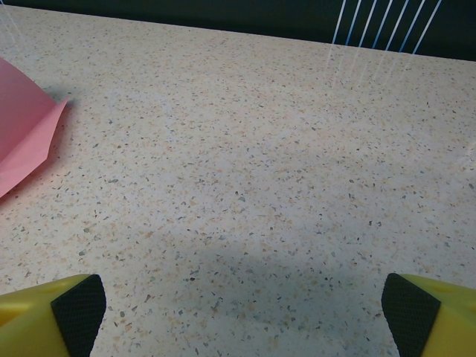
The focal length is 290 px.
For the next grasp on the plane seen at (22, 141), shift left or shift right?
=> left
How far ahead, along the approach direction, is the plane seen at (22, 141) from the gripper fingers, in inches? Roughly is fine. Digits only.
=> 6
